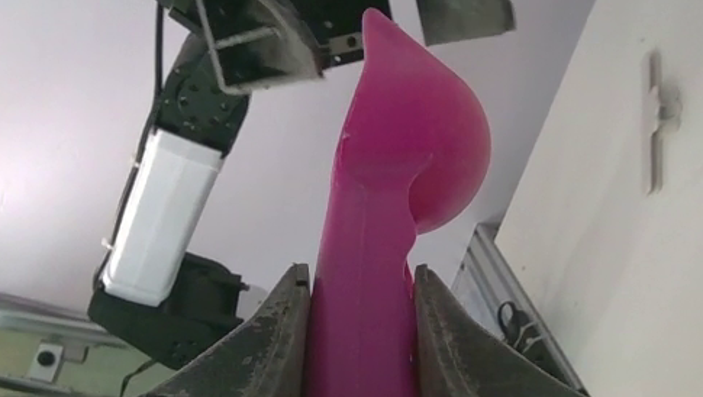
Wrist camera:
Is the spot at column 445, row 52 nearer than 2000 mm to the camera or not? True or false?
True
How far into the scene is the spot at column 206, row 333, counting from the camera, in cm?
Roughly 54.6 cm.
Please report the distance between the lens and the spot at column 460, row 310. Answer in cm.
I'd say 11.3 cm.
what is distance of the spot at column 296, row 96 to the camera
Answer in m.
Estimated at 0.830 m.
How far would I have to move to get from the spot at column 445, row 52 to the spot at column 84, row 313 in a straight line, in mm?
They're about 649 mm apart.
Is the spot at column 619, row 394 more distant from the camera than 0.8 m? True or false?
False
